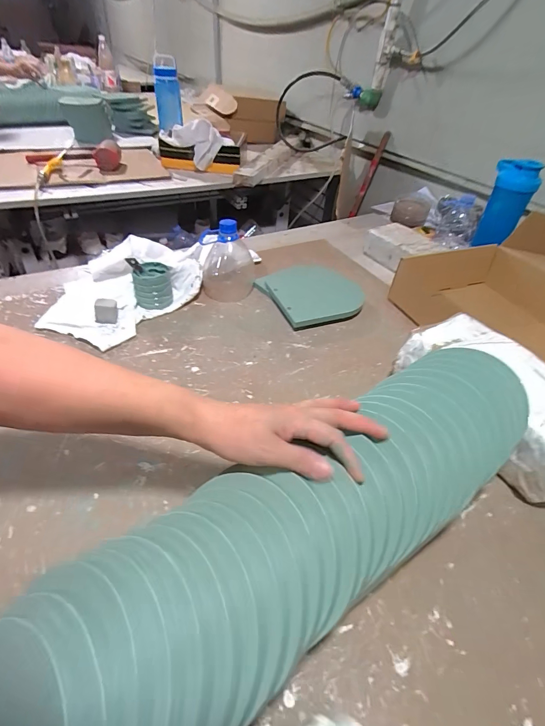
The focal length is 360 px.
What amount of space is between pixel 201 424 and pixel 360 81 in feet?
4.789

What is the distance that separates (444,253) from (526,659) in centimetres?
63.4

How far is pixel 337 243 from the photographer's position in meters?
0.959

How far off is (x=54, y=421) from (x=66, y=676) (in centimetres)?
16.4

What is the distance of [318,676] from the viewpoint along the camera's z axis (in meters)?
0.299

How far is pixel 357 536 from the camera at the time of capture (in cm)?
28.4

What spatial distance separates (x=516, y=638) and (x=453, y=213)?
92.4 cm

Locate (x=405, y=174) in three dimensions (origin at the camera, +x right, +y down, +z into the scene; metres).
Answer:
(0.476, -0.673, 1.289)

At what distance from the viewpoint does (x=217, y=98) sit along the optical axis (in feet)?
5.967

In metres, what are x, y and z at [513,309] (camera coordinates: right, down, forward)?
(0.541, -0.119, 0.810)

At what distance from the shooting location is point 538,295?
775 mm

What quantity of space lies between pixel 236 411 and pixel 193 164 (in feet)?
4.748

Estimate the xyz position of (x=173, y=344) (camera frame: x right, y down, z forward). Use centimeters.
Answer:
(-16.4, -3.1, 60.0)

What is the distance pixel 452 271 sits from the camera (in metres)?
0.752

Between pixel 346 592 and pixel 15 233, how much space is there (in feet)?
6.310

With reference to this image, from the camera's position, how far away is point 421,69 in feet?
3.548

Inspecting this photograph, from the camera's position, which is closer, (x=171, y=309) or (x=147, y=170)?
(x=171, y=309)

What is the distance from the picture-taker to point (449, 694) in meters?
0.296

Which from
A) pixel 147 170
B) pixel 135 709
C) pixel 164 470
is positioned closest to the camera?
pixel 135 709

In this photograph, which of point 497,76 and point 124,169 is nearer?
point 497,76

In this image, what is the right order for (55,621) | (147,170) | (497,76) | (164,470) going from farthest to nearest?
(147,170), (497,76), (164,470), (55,621)

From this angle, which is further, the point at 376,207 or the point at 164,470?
the point at 376,207

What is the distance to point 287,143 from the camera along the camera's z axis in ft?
5.512
